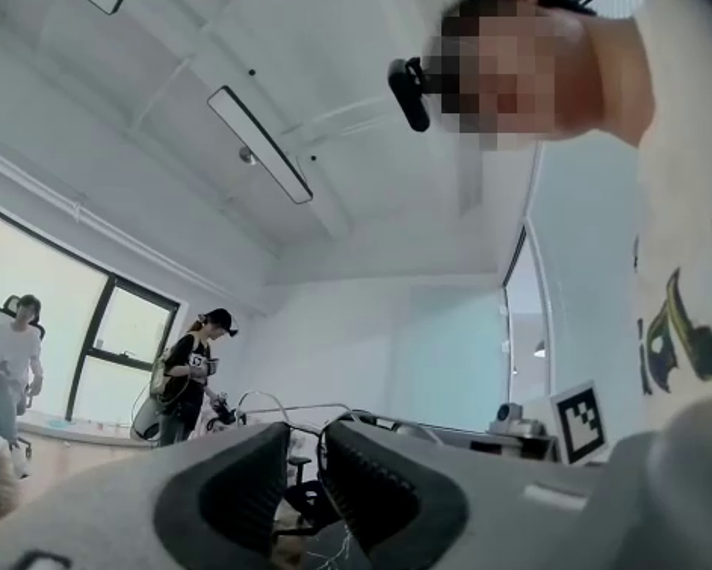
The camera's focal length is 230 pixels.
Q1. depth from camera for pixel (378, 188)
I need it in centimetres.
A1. 266.1 centimetres

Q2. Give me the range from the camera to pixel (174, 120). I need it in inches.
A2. 67.0 inches

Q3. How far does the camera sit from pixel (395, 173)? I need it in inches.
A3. 96.1 inches

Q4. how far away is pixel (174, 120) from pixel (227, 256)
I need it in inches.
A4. 73.0 inches

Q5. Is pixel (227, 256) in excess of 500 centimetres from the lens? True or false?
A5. false

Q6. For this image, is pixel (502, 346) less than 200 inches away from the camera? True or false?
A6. true

